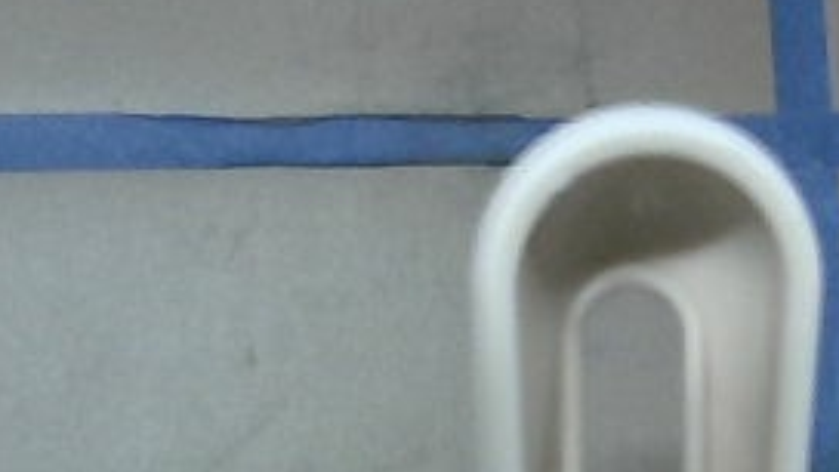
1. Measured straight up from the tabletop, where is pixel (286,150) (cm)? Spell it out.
zero centimetres
